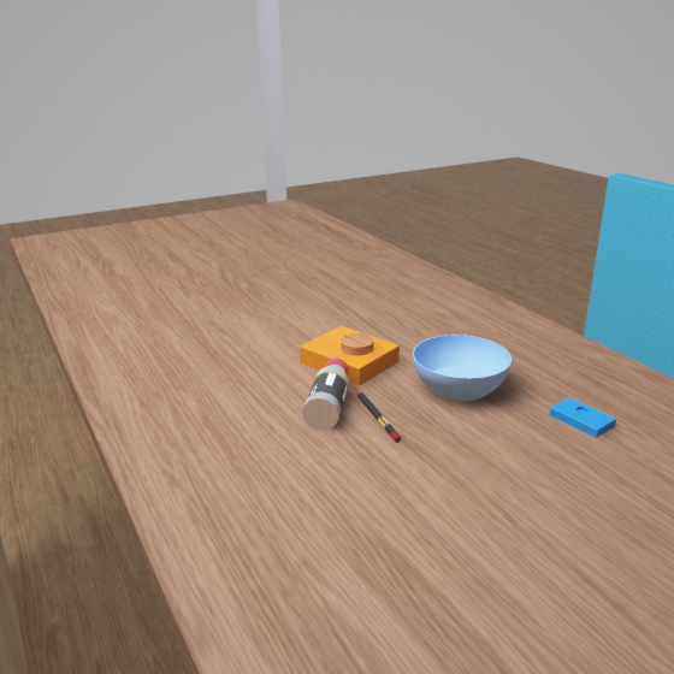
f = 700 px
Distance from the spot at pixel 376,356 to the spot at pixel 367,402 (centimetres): 9
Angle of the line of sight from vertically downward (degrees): 65
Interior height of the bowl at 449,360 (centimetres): 4
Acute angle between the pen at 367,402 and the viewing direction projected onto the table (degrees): 21
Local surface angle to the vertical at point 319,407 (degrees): 0
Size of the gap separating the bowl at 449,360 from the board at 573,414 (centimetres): 6
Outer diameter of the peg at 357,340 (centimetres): 4
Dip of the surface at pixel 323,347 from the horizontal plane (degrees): 1
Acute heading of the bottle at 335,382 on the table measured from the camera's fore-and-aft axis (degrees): 10
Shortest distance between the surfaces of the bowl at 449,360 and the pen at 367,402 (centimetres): 7
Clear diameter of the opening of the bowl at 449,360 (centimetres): 12
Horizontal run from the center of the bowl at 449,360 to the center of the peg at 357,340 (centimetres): 14
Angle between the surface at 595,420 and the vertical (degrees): 89
